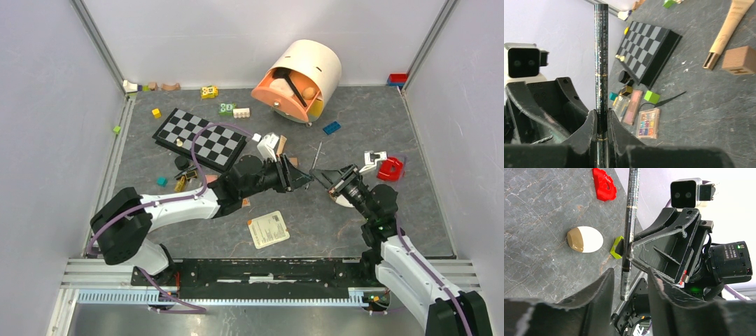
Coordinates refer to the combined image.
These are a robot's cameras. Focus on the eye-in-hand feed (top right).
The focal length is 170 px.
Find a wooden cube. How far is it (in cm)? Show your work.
Location: (741, 59)
Opposite edges: (738, 74), (744, 46)
Apparent size = sqrt((744 - 738)^2 + (74 - 46)^2) = 29 px
Physical size ≈ 4.2 cm
Distance from the camera = focal length * physical size / apparent size = 170 * 4.2 / 29 = 24.6 cm
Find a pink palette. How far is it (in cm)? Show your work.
Location: (632, 106)
Opposite edges: (627, 124), (638, 90)
Apparent size = sqrt((638 - 627)^2 + (124 - 90)^2) = 36 px
Physical size ≈ 10.7 cm
Distance from the camera = focal length * physical size / apparent size = 170 * 10.7 / 36 = 50.5 cm
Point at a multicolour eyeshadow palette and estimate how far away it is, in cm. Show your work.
Location: (648, 123)
Opposite edges: (646, 138), (649, 109)
Apparent size = sqrt((649 - 646)^2 + (138 - 109)^2) = 29 px
Physical size ≈ 7.2 cm
Distance from the camera = focal length * physical size / apparent size = 170 * 7.2 / 29 = 42.2 cm
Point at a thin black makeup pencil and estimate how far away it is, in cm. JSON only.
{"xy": [601, 58], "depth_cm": 12.1}
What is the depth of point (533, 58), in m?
0.228
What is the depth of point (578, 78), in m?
0.882
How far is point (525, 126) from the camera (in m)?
0.190
